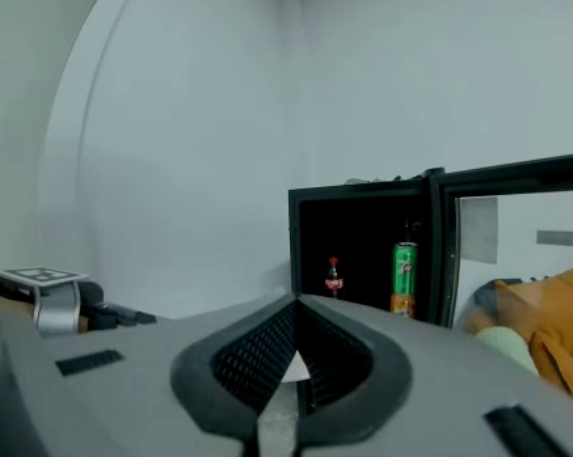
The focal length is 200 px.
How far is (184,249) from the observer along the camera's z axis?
0.599 m

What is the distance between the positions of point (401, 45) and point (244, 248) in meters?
1.129

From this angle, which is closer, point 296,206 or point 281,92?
point 296,206

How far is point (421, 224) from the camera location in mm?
385

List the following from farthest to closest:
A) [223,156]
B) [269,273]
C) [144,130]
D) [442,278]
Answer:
[269,273]
[223,156]
[144,130]
[442,278]

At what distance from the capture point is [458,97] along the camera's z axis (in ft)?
1.628

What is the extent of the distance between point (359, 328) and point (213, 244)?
667mm

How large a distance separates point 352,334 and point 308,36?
1.404 metres

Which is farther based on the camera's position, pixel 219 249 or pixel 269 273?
pixel 269 273

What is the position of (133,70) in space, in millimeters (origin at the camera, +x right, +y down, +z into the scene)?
(-479, -459, 404)

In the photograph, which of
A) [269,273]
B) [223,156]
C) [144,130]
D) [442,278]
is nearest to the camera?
[442,278]

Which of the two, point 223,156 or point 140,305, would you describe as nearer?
point 140,305

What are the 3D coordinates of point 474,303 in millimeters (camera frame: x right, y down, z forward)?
(337, 149, 270)

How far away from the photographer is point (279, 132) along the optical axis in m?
0.898

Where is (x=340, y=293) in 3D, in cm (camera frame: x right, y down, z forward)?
(16.7, 21.0, 60.8)

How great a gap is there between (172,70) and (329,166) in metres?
0.745

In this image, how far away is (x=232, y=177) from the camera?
723 millimetres

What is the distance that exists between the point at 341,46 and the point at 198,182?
3.187 ft

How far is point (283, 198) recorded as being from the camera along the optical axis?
3.077 ft

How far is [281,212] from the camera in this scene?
925 mm

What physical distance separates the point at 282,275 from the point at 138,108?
2.869ft

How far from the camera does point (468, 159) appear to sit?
1.739ft

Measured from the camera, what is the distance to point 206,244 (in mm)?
658
